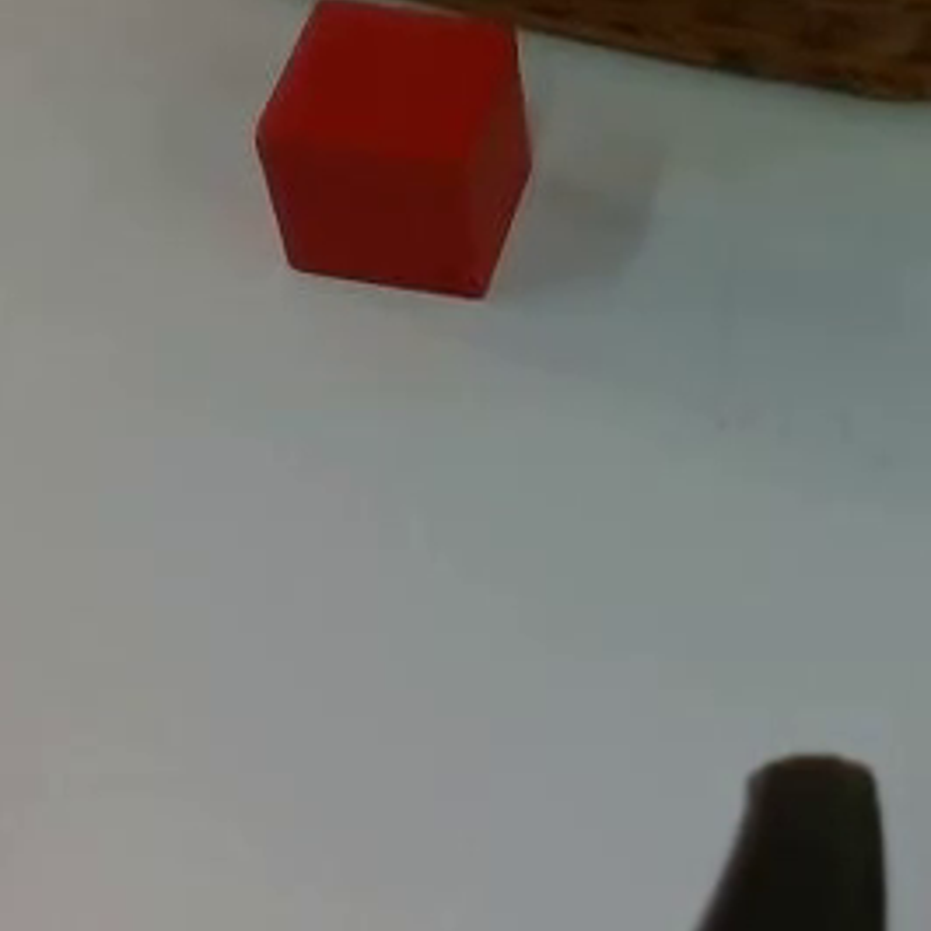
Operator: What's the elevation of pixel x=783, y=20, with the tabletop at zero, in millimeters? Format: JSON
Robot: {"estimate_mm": 30}
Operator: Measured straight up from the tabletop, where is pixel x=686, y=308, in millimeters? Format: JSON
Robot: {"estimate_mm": 0}
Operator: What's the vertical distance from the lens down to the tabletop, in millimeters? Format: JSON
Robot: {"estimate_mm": 392}
